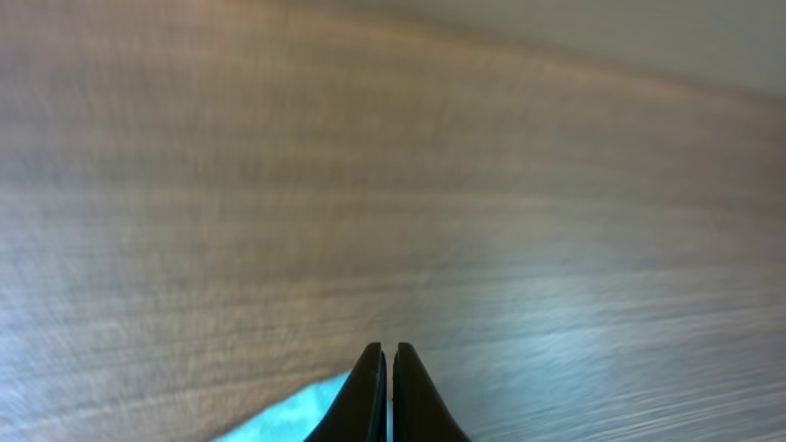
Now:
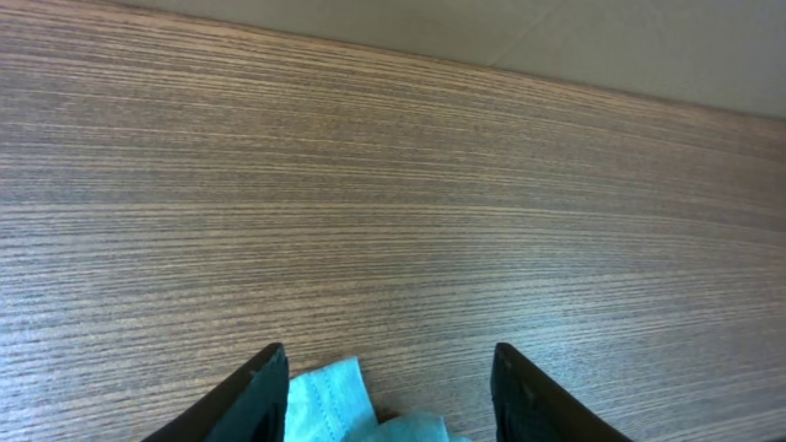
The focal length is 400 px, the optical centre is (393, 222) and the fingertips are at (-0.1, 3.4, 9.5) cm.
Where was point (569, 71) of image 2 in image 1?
[572, 47]
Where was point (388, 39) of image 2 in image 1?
[397, 12]
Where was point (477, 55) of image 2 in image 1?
[493, 29]
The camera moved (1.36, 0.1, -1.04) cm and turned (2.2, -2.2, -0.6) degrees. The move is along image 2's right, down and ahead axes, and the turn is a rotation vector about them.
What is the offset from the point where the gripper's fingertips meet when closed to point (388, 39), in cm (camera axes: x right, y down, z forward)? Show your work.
Match in image 1: (397, 12)
Lens distortion: small
Without the rotation = (397, 12) rotated by (-2.2, 2.2, 0.6) degrees = (414, 31)
Shift in x = 414 - 388 = 26 px
Pixels from centre = 414 - 393 = 21 px
Depth = (focal length * move right - pixels from centre * move ahead) / shift = (400 * 1.36 - 21 * (-1.04)) / 26 = (544 - (-21.84)) / 26 = 565.84 / 26 = 21.8 cm
Right of the camera = (x - centre x) * depth / focal length = (388 - 393) * 21.8 / 400 = -0.3 cm
Down from the camera = (y - centre y) * depth / focal length = (39 - 222) * 21.8 / 400 = -10.0 cm
Offset = (right, down, depth) - fingertips = (-0.3, -10.0, 21.8) - (-0.1, 3.4, 9.5) = (-0.2, -13.4, 12.3) cm
Between the fingers? no
